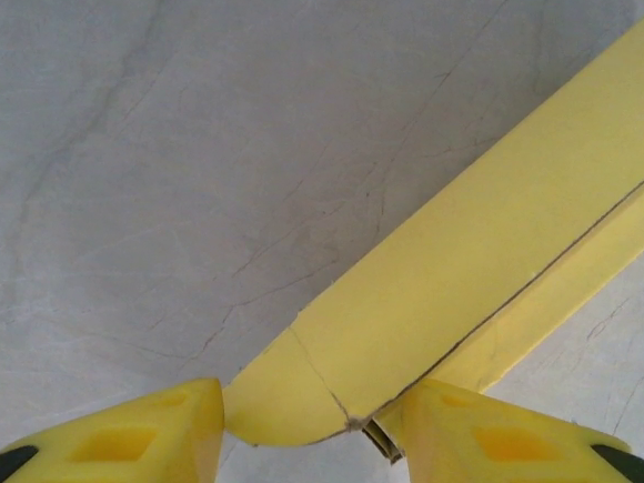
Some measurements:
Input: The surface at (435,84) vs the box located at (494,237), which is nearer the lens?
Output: the box located at (494,237)
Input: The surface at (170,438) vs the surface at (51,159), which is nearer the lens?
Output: the surface at (170,438)
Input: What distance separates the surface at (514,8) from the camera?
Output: roughly 23.0 centimeters
